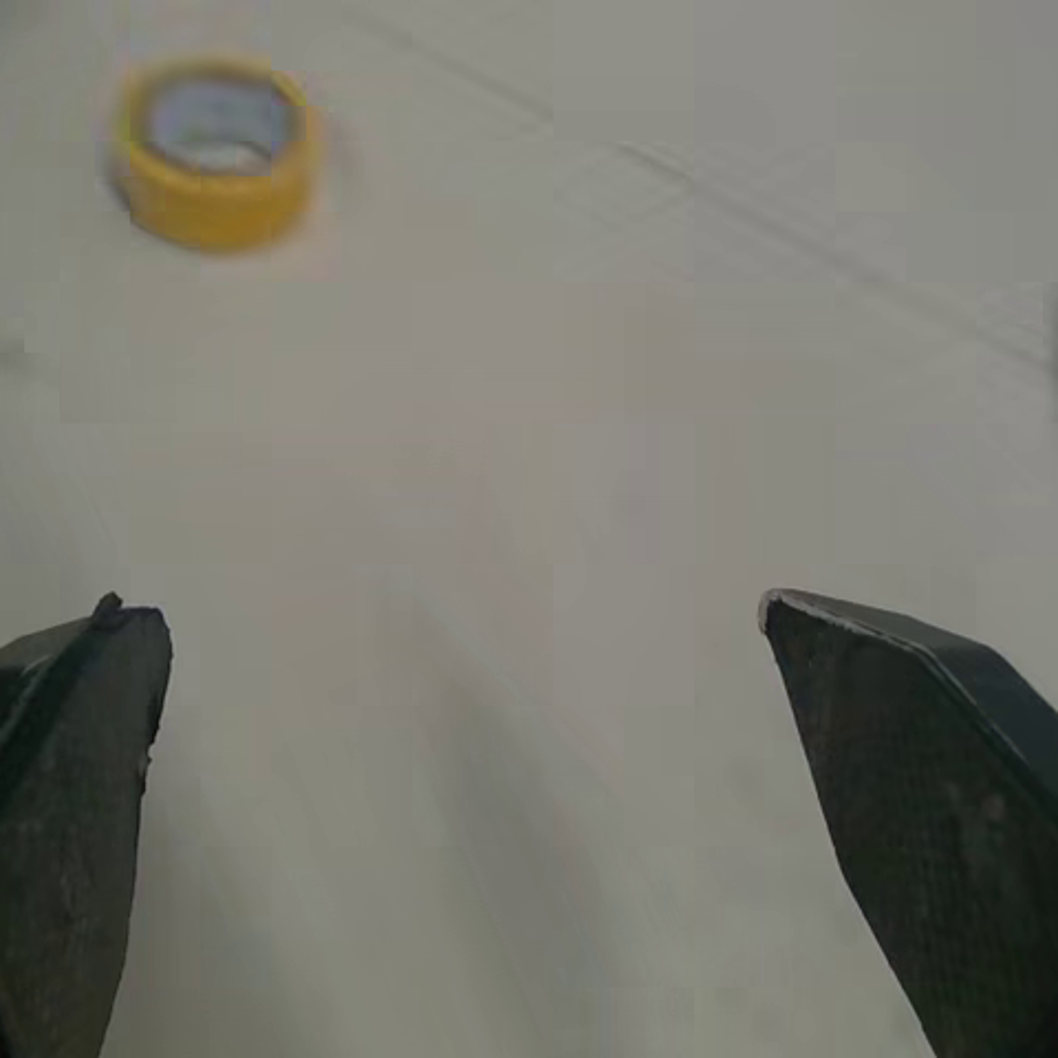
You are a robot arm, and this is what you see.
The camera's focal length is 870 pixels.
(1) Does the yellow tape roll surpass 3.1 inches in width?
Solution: Nope.
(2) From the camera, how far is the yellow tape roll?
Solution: 8.6 inches.
